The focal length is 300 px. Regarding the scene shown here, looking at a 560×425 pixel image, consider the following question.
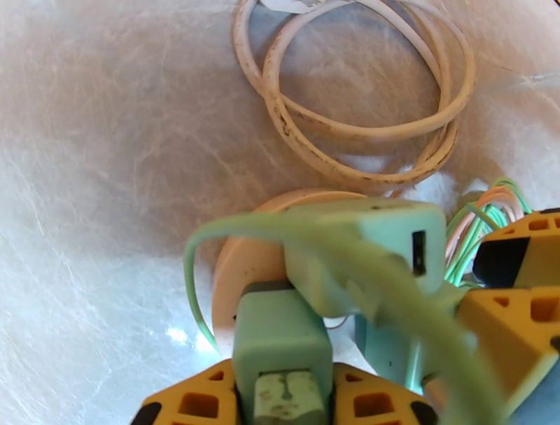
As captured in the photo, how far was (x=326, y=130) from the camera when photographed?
13.2 cm

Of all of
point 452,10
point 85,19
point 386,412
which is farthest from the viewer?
point 452,10

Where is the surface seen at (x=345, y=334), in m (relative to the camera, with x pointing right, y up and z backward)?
(0.035, -0.060, -0.153)

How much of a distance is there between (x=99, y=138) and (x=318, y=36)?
120 millimetres

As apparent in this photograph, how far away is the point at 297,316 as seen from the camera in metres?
0.077

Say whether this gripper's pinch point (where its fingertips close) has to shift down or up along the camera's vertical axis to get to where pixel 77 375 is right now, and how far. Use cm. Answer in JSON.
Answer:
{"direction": "down", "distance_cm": 5.0}

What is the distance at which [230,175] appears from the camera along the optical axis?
0.431 feet

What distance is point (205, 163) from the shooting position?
0.129 metres

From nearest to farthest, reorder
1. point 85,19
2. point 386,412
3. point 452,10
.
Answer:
1. point 386,412
2. point 85,19
3. point 452,10

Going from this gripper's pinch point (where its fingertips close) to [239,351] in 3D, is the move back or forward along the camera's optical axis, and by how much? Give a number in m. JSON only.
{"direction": "back", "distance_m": 0.025}

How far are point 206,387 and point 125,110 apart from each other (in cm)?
12.3

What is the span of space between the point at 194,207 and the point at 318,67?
0.294 feet

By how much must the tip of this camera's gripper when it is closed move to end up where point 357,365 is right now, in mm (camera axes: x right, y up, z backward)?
(43, -36, -69)

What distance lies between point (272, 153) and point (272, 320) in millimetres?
81

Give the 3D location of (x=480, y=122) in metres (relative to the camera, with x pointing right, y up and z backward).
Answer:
(0.129, 0.066, -0.147)

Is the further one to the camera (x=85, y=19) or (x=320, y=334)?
(x=85, y=19)

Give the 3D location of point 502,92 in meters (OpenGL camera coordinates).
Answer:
(0.160, 0.096, -0.147)

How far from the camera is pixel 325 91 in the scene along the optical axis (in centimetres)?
13.1

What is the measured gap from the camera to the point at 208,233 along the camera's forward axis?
128 millimetres

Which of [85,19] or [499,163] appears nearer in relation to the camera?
[85,19]

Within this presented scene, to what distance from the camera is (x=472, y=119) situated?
14.6 centimetres

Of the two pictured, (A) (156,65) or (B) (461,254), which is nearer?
(A) (156,65)

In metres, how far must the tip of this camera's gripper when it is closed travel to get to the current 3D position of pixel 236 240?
0.049

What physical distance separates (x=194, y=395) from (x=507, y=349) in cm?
8.2

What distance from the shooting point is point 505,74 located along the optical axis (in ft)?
0.475

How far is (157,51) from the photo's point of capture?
0.376ft

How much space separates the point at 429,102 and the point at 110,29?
0.181m
